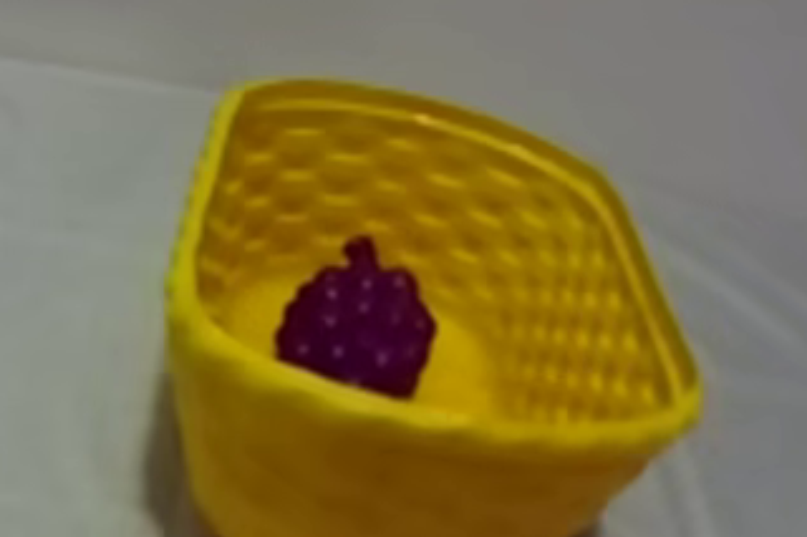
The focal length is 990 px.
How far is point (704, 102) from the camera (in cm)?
63.4
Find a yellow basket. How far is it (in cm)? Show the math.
Position in the image: (440, 485)
Edges: (170, 289), (683, 430)
Apparent span = sqrt((683 - 170)^2 + (430 - 289)^2) = 532 px
Real span ≈ 16.3 cm
Distance = focal length * real span / apparent span = 990 * 16.3 / 532 = 30.3 cm
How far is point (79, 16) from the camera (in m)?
0.602
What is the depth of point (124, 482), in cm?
36.8
